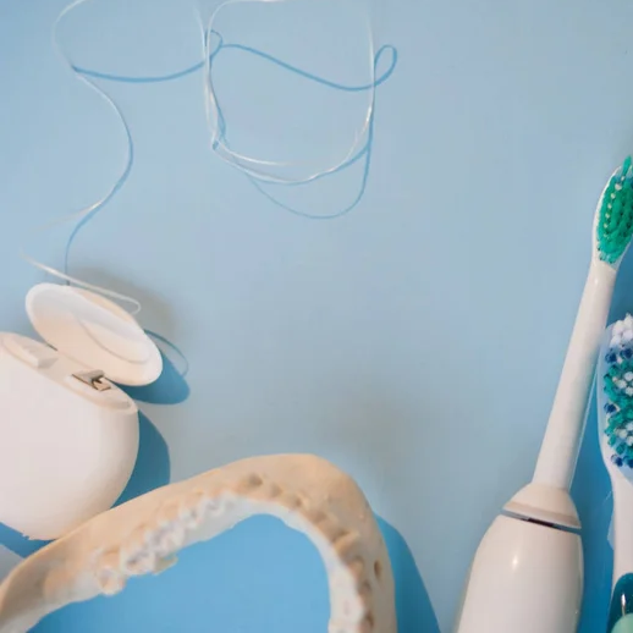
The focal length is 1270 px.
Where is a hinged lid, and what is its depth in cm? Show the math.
Location: (94, 332)
Endpoints: (28, 292), (159, 374)
Apparent size = sqrt((159 - 28)**2 + (374 - 292)**2) = 155 px
Physical size ~ 3.3 cm
Depth = focal length * physical size / apparent size = 1270 * 3.3 / 155 = 27.0 cm
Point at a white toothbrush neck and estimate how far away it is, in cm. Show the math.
Location: (574, 383)
Endpoints: (552, 485), (604, 263)
Apparent size = sqrt((604 - 552)**2 + (485 - 263)**2) = 228 px
Physical size ~ 4.5 cm
Depth = focal length * physical size / apparent size = 1270 * 4.5 / 228 = 25.1 cm
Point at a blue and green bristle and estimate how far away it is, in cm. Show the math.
Location: (628, 396)
Endpoints: (627, 315), (631, 468)
Apparent size = sqrt((631 - 627)**2 + (468 - 315)**2) = 153 px
Physical size ~ 3.0 cm
Depth = focal length * physical size / apparent size = 1270 * 3.0 / 153 = 24.9 cm
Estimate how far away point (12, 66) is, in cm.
27.9
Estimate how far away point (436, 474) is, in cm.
26.1
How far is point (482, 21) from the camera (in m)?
0.264
